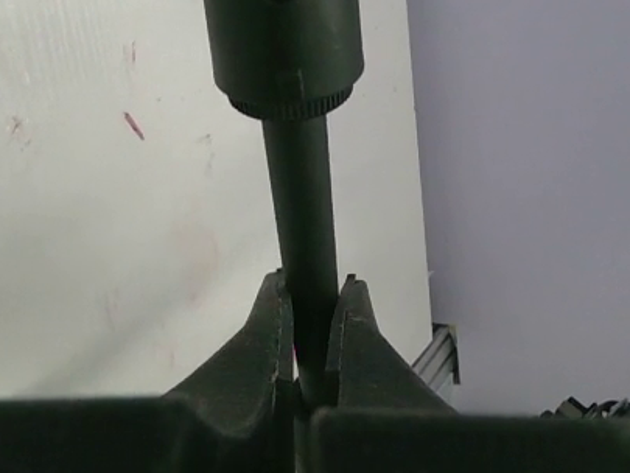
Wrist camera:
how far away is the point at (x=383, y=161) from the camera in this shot ~24.9 in.
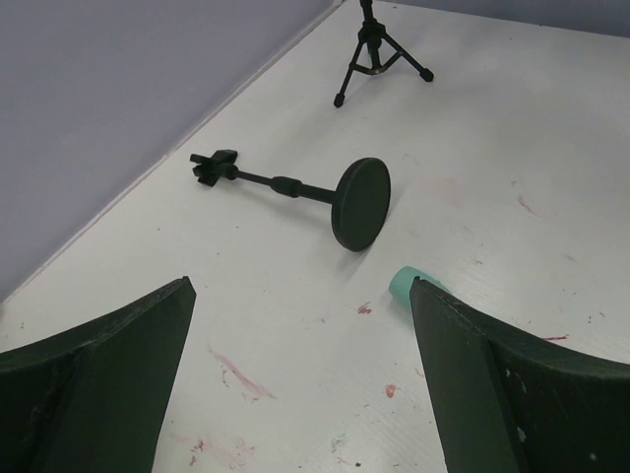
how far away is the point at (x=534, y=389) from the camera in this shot ~2.6 in.
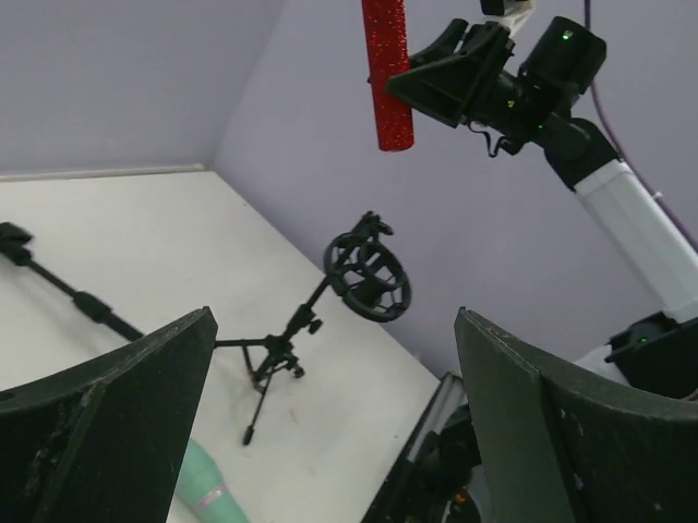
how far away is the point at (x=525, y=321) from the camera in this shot ~32.8 in.
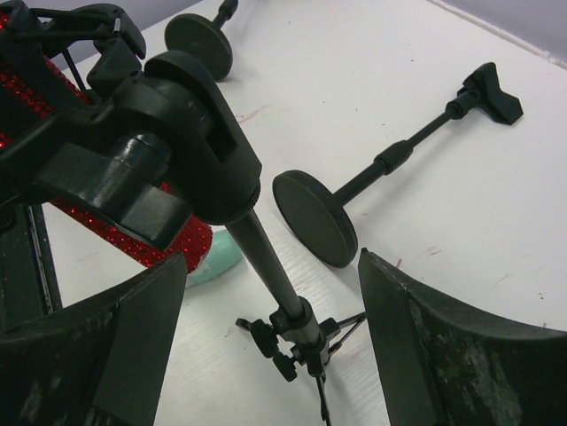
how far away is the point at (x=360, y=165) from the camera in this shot ~17.2 in.
